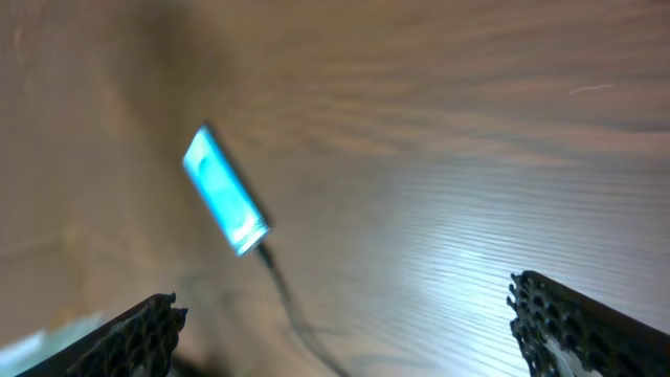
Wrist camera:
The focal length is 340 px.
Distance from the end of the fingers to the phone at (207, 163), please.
Approximately 335 mm.

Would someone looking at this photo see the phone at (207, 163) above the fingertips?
Yes.

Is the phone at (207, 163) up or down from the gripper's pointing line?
Down.

